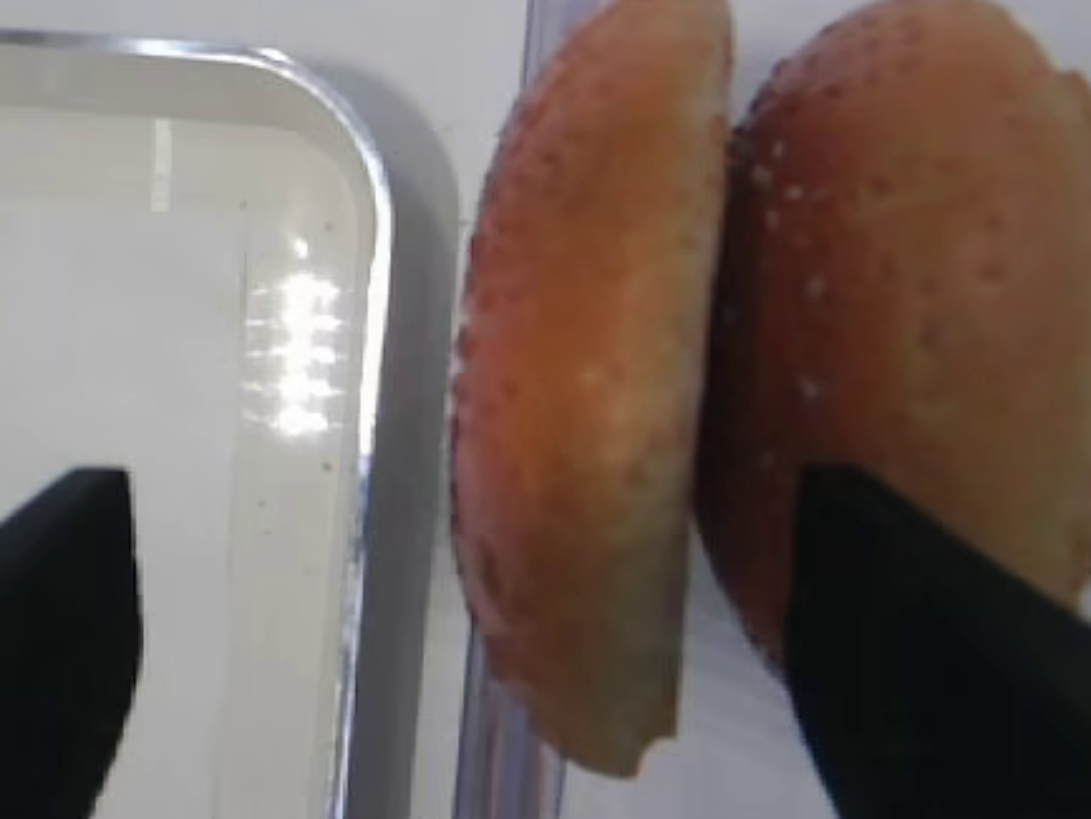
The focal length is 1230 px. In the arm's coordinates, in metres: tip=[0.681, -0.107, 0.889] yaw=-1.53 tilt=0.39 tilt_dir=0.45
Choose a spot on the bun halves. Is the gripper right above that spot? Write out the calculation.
Bun halves: pixel (925, 306)
Going straight down, the gripper lands at: (462, 544)
Error right in the image: about 0.045 m
Error up in the image: about 0.024 m
Image right, in the arm's axes = (cos(yaw), sin(yaw)) = (cos(-1.53), sin(-1.53)) = (0.041, -0.999)
Image up, in the arm's axes = (-sin(yaw), cos(yaw)) = (0.999, 0.041)
Move = error right * image right + error up * image up = 0.045 * (0.041, -0.999) + 0.024 * (0.999, 0.041) = (0.026, -0.044) m
New position = tip + move = (0.681, -0.107) + (0.026, -0.044) = (0.707, -0.151) m
Distance to move = sqrt(0.026^2 + (-0.044)^2) = 0.051 m
Lined up (within 0.02 m)? 0.051 >= 0.02, so no
